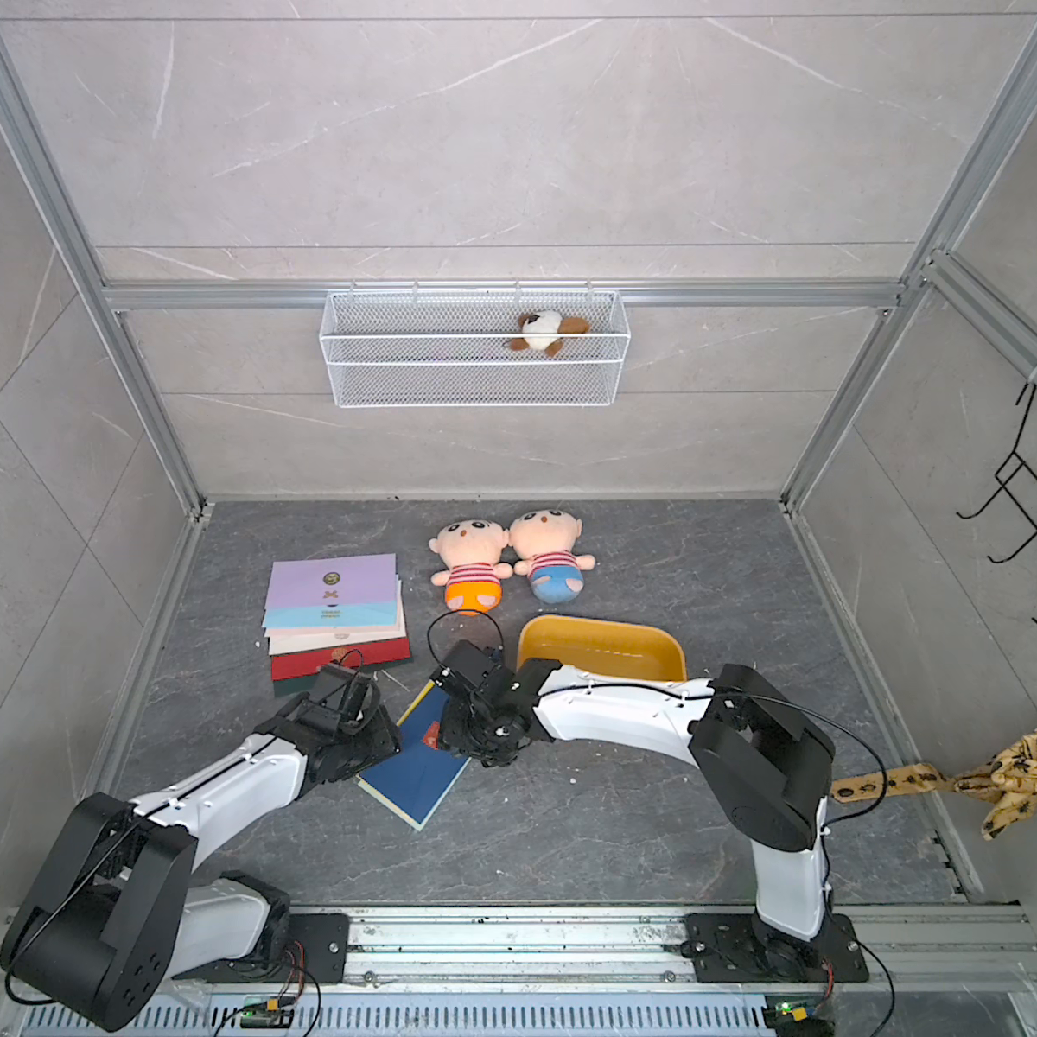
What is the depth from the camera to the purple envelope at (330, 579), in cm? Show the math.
True size ≈ 22.5 cm
Edge pixels: (265, 583), (394, 575)
Apparent size = √((394 − 265)² + (583 − 575)²) = 129 px
Focal length ≈ 630 px
Distance = focal length × true size / apparent size = 630 × 22.5 / 129 = 109.9 cm
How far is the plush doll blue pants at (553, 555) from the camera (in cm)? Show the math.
True size ≈ 16.6 cm
Edge pixels: (553, 507), (553, 603)
Apparent size = 603 − 507 = 96 px
Distance = focal length × true size / apparent size = 630 × 16.6 / 96 = 108.9 cm
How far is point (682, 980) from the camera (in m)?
0.739
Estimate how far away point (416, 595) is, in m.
1.089
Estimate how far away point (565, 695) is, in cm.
61.6
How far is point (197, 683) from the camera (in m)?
0.983
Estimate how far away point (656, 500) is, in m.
1.232
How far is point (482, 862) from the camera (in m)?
0.816
